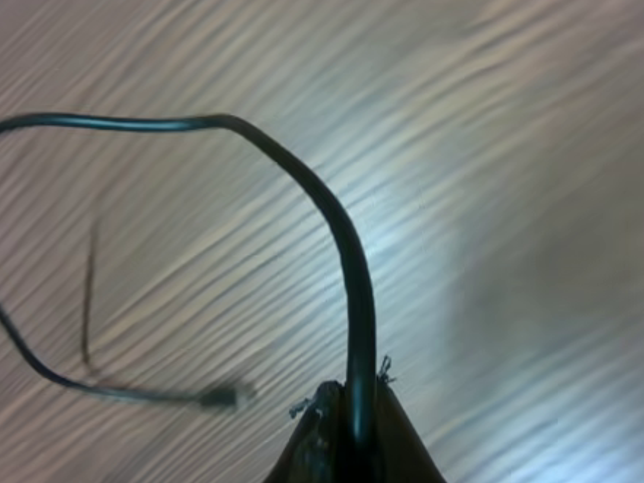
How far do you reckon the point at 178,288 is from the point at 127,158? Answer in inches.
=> 3.3 in
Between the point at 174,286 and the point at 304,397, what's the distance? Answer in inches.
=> 4.0 in
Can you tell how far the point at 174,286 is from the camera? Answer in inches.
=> 11.4 in
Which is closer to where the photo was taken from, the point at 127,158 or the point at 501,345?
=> the point at 501,345
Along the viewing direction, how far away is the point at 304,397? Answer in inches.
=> 10.8 in
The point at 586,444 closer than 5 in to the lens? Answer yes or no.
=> no
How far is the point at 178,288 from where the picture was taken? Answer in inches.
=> 11.4 in
